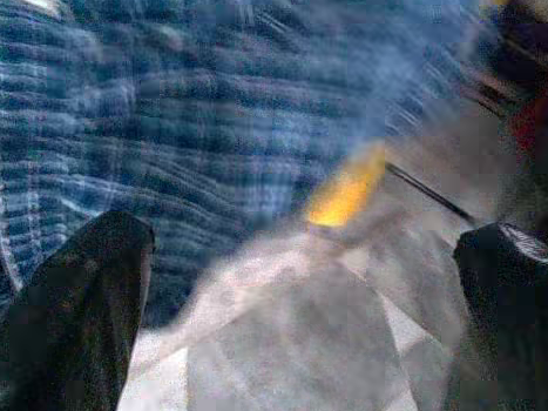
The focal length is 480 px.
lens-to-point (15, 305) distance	62 millimetres
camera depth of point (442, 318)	998 millimetres
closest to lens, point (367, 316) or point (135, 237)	Point (135, 237)
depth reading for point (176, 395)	757 millimetres
